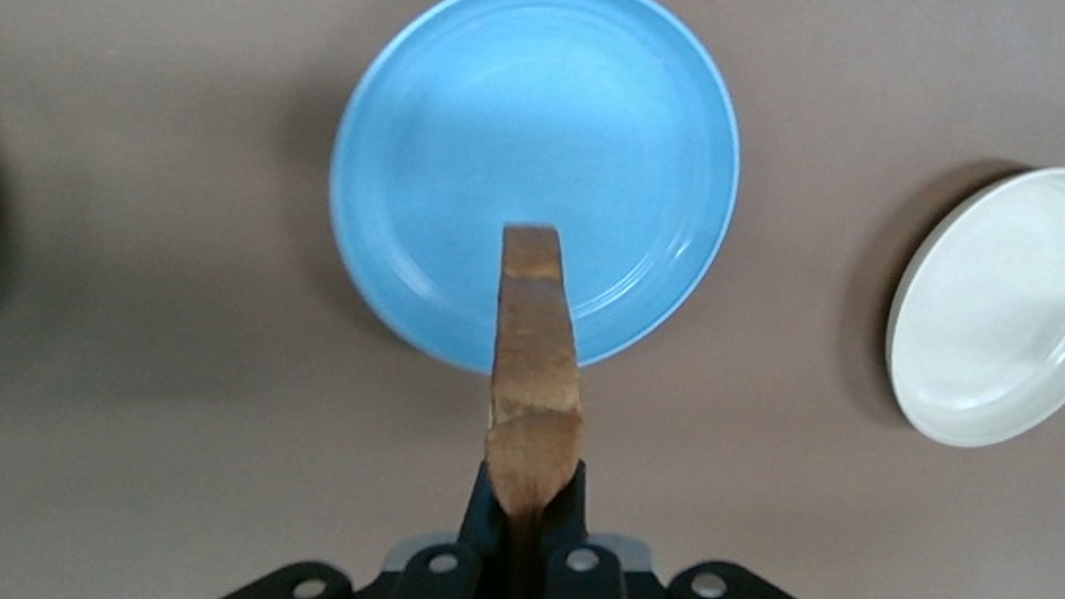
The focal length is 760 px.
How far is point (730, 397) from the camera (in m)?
0.48
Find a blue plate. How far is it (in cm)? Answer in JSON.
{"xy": [543, 100], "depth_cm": 36.2}
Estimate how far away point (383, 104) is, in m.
0.33
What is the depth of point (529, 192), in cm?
37.4
